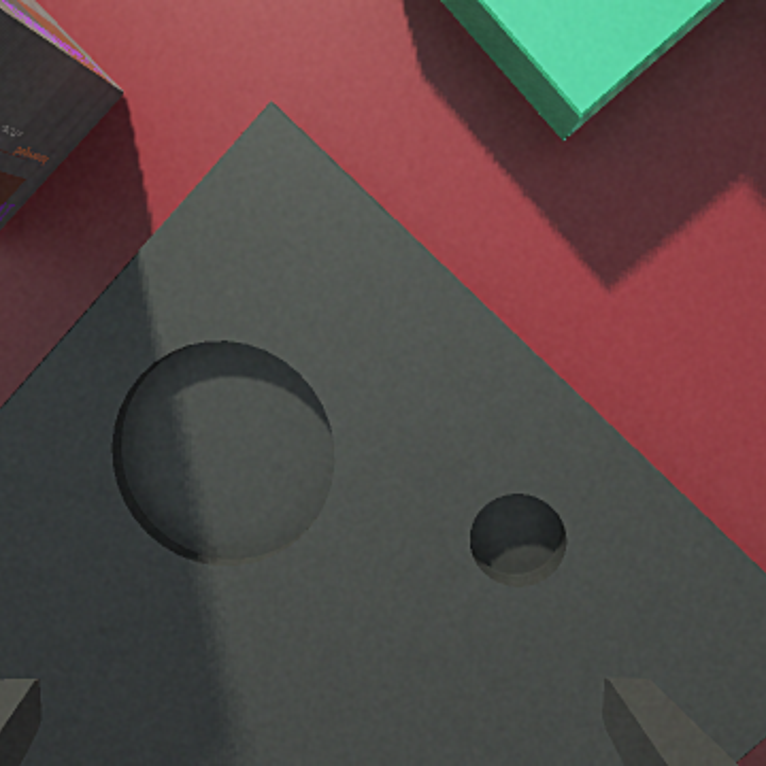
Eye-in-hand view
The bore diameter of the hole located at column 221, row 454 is 41 mm.
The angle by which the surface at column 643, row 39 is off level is 1°.
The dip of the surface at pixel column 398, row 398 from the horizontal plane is 0°.
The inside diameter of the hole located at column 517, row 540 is 17 mm.
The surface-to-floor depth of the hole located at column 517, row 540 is 7 mm.
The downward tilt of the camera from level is 84°.
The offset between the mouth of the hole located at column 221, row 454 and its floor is 5 mm.
